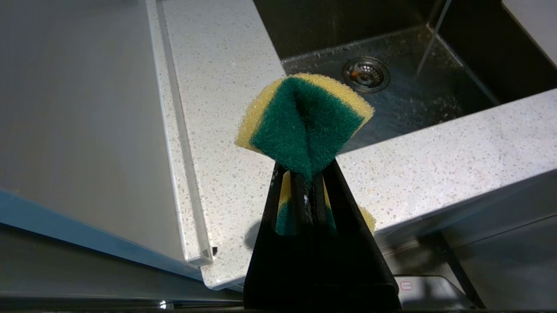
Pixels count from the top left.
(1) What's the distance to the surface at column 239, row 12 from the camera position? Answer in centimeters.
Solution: 43.7
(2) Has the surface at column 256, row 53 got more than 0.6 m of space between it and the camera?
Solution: No
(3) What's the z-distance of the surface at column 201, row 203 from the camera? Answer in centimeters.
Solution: 31.4
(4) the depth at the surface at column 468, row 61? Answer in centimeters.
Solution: 68.8
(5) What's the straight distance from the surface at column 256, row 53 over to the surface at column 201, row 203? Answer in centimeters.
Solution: 22.7
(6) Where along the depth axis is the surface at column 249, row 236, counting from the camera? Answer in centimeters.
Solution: 30.4
